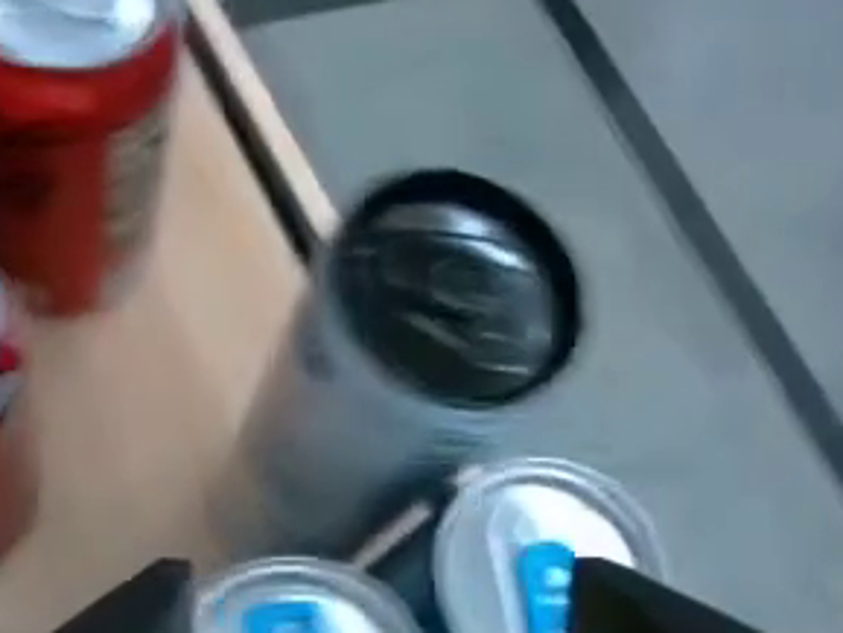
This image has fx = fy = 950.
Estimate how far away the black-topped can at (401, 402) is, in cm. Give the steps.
Actual size ≈ 4.6 cm
Edge pixels: (301, 305), (465, 463)
Size in pixels = √((465 − 301)² + (463 − 305)²) = 228 px
Distance = focal length × actual size / size in pixels = 950 × 4.6 / 228 = 19.2 cm
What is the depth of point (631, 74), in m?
1.70
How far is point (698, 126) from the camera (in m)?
1.69
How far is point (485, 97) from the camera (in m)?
1.60
